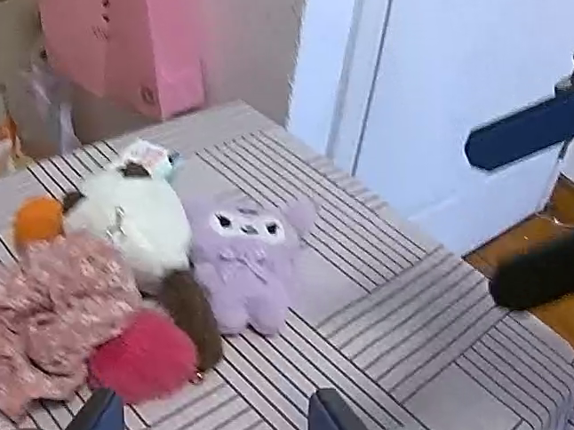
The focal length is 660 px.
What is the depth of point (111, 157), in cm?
53.9
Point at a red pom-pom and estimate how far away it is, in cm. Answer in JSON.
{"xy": [148, 359], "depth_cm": 35.3}
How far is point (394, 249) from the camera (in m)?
0.482
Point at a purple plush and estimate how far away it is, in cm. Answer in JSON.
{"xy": [247, 247], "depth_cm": 41.7}
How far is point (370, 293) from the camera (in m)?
0.444
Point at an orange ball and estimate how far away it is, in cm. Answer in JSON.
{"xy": [40, 215], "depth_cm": 42.3}
